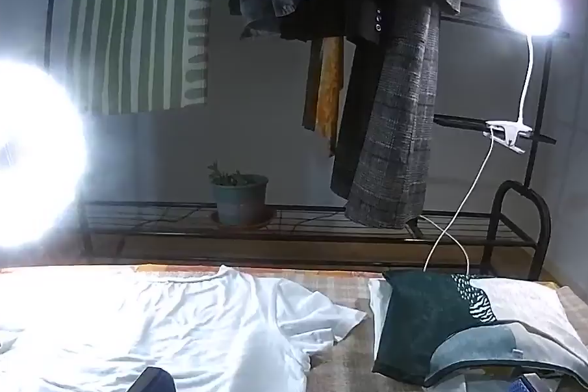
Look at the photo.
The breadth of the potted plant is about 141 mm.
